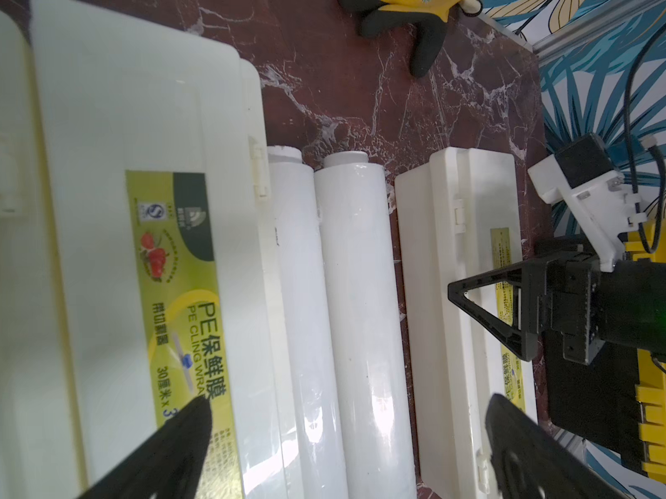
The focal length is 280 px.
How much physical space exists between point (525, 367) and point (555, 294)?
129 millimetres

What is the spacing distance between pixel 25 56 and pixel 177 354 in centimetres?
12.5

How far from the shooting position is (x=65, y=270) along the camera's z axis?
4.31 inches

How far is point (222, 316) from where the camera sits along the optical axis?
137 millimetres

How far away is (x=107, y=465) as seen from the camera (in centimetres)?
11.3

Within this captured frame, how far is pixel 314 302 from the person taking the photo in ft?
0.68

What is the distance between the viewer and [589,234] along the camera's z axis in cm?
19.1

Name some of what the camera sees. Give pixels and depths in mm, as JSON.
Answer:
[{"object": "rolls", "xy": [295, 301], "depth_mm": 197}]

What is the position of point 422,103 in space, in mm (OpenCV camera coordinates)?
(117, -178, 356)

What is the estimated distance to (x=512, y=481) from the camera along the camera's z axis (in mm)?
79

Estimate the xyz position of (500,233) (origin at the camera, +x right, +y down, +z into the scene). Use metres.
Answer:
(0.167, -0.015, 0.269)

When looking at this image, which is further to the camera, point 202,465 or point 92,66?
point 92,66

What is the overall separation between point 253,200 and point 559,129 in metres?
0.73

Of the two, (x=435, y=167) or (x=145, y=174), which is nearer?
(x=145, y=174)

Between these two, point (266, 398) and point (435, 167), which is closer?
point (266, 398)

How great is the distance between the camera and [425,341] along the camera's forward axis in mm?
302

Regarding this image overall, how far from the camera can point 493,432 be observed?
3.43 inches

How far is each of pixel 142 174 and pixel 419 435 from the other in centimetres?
35.9
